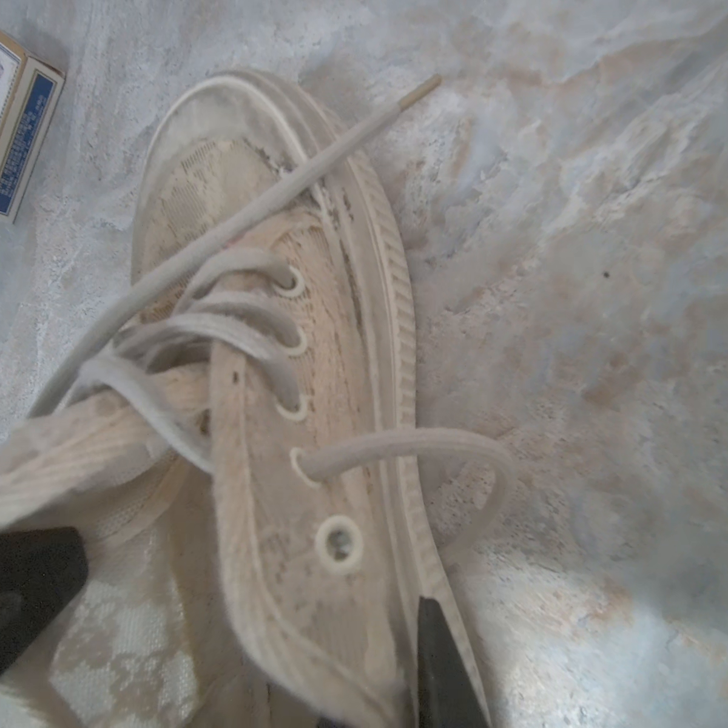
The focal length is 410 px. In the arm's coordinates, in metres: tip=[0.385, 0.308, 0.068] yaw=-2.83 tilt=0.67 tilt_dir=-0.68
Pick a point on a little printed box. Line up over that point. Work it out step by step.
Little printed box: at (12, 87)
Spot straight below the gripper: (462, 553)
Gap right in the picture: about -0.254 m
Gap up in the picture: about 0.222 m
Picture right, in the arm's axes = (cos(yaw), sin(yaw)) = (cos(-2.83), sin(-2.83)) = (-0.952, -0.307)
Picture up, in the arm's axes = (-sin(yaw), cos(yaw)) = (0.307, -0.952)
Move = gap right * picture right + gap up * picture up = -0.254 * (-0.952, -0.307) + 0.222 * (0.307, -0.952) = (0.310, -0.133) m
Target = tip + move = (0.385, 0.308) + (0.310, -0.133) = (0.695, 0.175) m
Distance to move = sqrt(0.310^2 + (-0.133)^2) = 0.337 m
Already lined up (within 0.02 m)? 0.337 >= 0.02, so no
